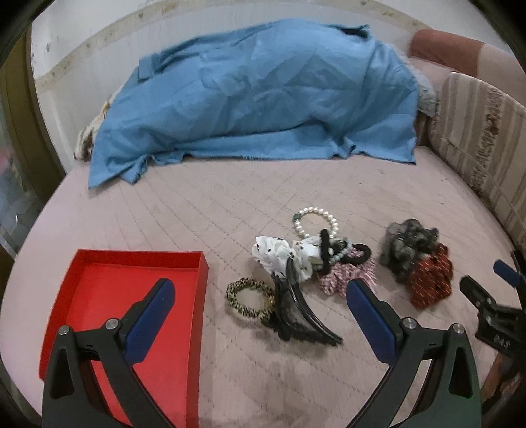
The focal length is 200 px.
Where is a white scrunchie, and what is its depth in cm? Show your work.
Position in the image: (273, 253)
Edge pixels: (254, 259), (321, 259)
Span in pixels = 321 − 254 = 67 px
Actual span ≈ 7.5 cm
Depth = focal length × actual span ÷ span in pixels = 200 × 7.5 ÷ 67 = 22.4 cm
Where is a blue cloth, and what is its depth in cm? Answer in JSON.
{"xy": [289, 88], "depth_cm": 38.8}
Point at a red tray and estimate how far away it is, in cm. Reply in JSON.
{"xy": [101, 285], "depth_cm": 21.7}
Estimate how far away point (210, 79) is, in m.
0.407
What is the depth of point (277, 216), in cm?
31.3
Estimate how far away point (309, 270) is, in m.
0.212
